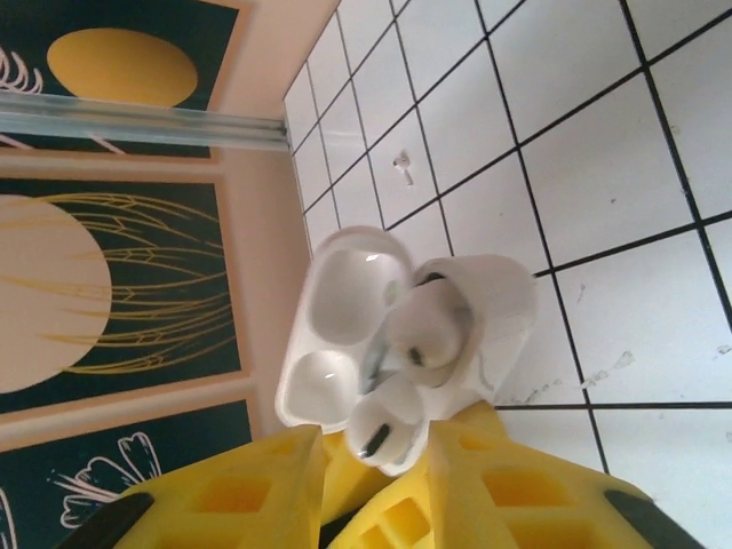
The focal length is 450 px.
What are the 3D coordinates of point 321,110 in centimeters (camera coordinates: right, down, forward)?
(-6.1, -23.5, 62.7)

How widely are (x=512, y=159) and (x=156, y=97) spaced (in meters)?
0.56

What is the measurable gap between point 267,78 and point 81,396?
1.693ft

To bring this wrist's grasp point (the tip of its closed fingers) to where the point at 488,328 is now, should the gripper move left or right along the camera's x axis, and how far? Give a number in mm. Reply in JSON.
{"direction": "right", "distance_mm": 22}

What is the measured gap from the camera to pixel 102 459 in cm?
57.2

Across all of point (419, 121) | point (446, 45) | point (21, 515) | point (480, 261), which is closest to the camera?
point (480, 261)

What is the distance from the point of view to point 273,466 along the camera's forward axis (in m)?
0.07

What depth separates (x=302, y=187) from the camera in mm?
701

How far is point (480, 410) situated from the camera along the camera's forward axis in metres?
0.10

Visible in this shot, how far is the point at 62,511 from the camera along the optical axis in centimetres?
53.9

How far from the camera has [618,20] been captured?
0.914 feet

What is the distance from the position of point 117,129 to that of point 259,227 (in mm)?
252

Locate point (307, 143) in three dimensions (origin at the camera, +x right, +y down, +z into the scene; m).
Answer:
(-0.088, -0.203, 0.675)

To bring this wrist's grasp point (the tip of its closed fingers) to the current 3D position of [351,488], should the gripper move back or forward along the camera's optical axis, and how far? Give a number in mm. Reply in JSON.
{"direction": "forward", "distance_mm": 31}

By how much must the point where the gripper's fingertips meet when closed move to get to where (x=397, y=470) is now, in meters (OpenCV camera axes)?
(0.005, 0.011, 0.014)

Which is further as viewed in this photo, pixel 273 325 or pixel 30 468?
pixel 273 325

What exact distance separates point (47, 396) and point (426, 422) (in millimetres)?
631

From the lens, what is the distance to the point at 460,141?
0.41 meters

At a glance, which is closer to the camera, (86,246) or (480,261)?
(480,261)

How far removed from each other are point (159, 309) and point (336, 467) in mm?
601

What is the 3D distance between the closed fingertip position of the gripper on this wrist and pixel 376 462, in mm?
11

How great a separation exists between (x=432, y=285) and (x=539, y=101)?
11.70 inches

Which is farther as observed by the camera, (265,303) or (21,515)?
(265,303)

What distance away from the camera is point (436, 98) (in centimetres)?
42.6

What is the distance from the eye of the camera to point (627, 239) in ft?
0.94

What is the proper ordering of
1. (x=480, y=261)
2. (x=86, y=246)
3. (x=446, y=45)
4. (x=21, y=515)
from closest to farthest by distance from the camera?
(x=480, y=261), (x=446, y=45), (x=21, y=515), (x=86, y=246)

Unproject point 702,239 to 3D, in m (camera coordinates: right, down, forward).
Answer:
(0.188, -0.022, 0.250)
